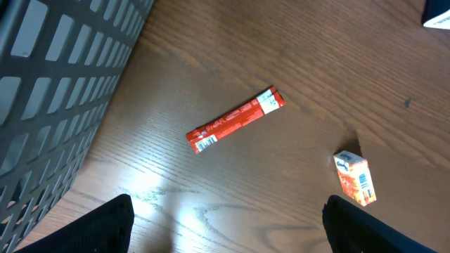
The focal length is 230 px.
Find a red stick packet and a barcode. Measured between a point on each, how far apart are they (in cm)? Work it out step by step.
Red stick packet: at (266, 102), depth ~ 35.2 cm
Barcode: at (202, 144), depth ~ 35.3 cm
Gap in the image plane ~ 11.8 cm
Depth gap = 35.3 - 35.2 = 0.1 cm
Total distance = sqrt(gap in the image plane**2 + depth gap**2) = sqrt(11.8**2 + 0.1**2) = 11.8 cm
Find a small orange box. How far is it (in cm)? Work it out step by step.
Pixel: (352, 165)
Edge pixels: (348, 152), (363, 206)
Apparent size = sqrt((363 - 348)**2 + (206 - 152)**2) = 56 px
Physical size ~ 8.7 cm
Depth = focal length * physical size / apparent size = 230 * 8.7 / 56 = 35.7 cm
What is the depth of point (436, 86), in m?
0.39
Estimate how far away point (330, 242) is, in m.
0.09
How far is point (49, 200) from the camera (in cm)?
23.8
